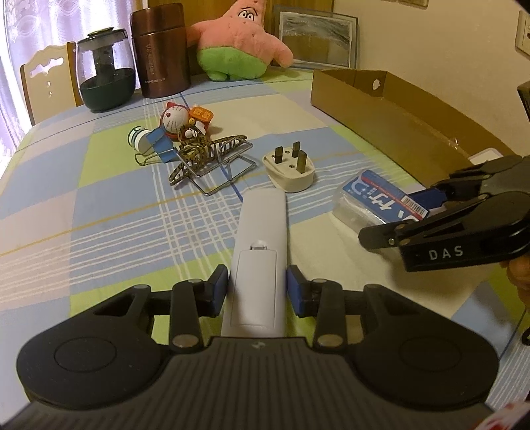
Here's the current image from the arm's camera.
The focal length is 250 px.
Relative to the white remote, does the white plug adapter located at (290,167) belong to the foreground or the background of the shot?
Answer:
The background
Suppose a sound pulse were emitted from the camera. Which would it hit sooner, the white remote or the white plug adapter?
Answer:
The white remote
